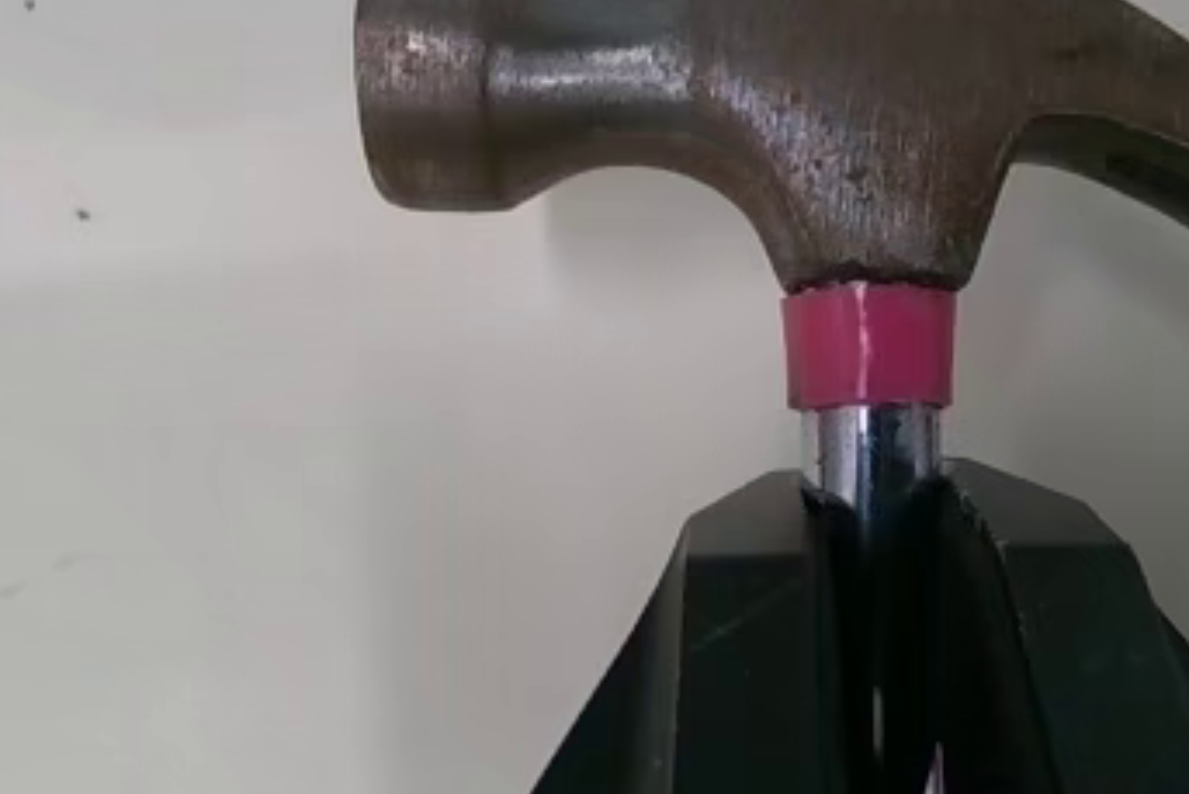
What's the span of the pink bit strip located at <864, 341> along its longest direction?
The actual length of the pink bit strip located at <864, 341> is close to 1.2 centimetres.
Please tell me the depth of the pink bit strip located at <864, 341> as seen from the camera.
In this image, the depth of the pink bit strip located at <864, 341> is roughly 9.6 centimetres.
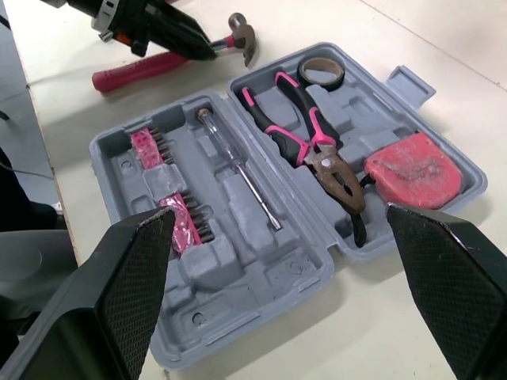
Please tell me the depth of the hammer located at <106, 81> as seen from the camera.
In this image, the depth of the hammer located at <106, 81> is roughly 31.8 centimetres.
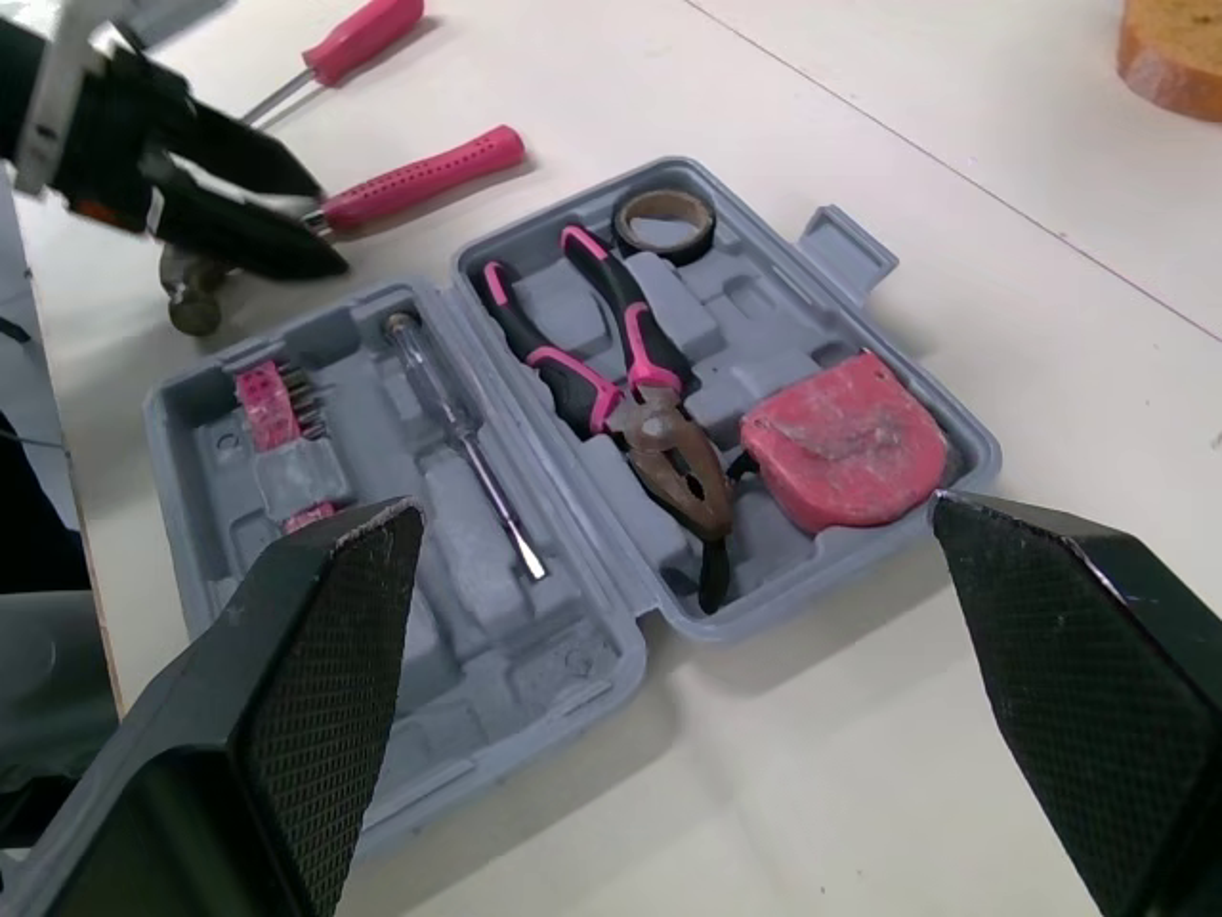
Please tell me the depth of the screwdriver located at <340, 56> as seen from the camera.
In this image, the depth of the screwdriver located at <340, 56> is roughly 43.0 centimetres.
